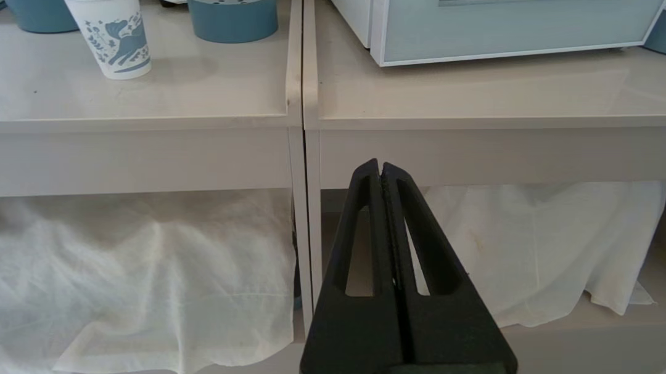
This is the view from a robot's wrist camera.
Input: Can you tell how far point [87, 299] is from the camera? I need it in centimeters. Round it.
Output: 72 centimeters
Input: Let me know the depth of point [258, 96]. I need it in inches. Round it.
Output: 17 inches
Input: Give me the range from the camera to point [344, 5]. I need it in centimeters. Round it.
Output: 55 centimeters
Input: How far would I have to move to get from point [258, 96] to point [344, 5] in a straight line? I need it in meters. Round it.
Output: 0.22 meters
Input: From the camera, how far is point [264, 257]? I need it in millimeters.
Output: 717 millimeters
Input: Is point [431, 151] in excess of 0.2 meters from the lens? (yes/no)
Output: Yes
